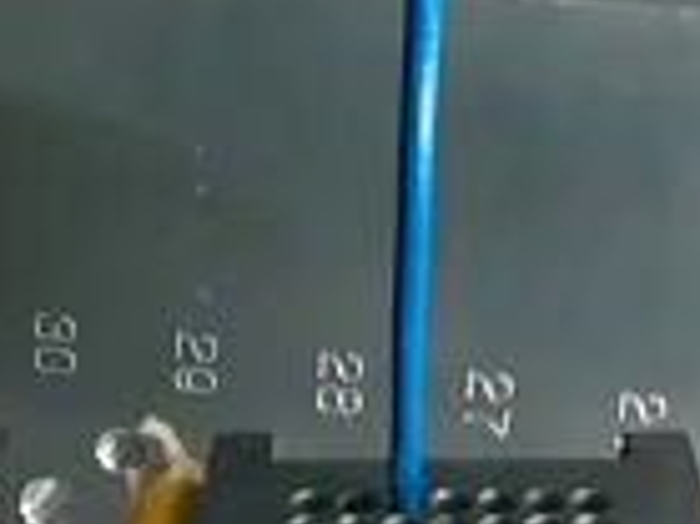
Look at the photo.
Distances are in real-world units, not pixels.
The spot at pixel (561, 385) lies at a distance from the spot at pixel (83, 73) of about seven centimetres.
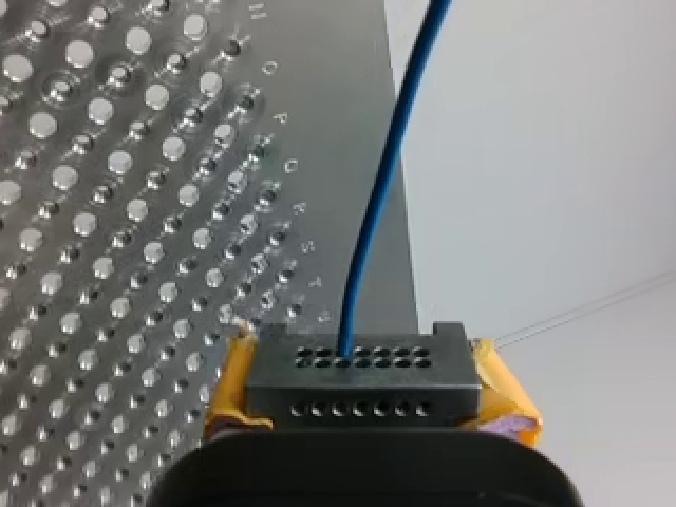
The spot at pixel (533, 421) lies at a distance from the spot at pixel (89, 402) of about twenty-three centimetres.
